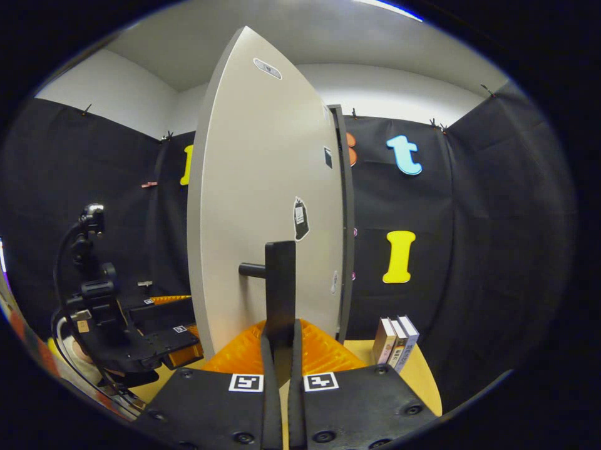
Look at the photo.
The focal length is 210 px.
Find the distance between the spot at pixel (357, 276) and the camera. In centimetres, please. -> 82.1 centimetres.
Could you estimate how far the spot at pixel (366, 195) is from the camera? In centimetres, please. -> 82.9 centimetres.
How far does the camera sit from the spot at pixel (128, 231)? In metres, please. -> 0.777 metres.
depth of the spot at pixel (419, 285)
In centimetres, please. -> 75.5 centimetres.
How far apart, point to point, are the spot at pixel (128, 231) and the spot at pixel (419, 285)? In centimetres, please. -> 147.8 centimetres.
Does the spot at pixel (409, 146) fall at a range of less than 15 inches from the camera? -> Nope.
